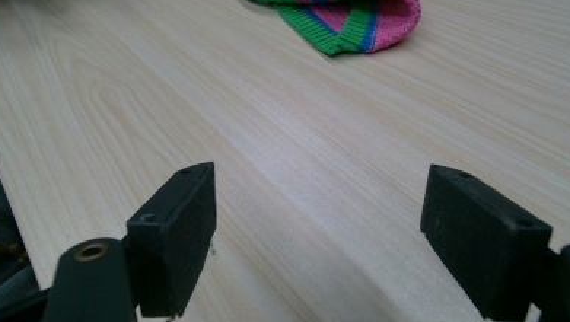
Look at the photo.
The camera sees the spot at pixel column 352, row 99 at a depth of 19.4 cm.
Along the camera's viewing axis, the spot at pixel column 217, row 273 is 13.5 cm out.
The camera sees the spot at pixel column 133, row 29 at a depth of 26.3 cm.
Comparing the spot at pixel column 414, row 172 and the spot at pixel column 547, row 16, the smaller distance from the camera belongs to the spot at pixel column 414, row 172.
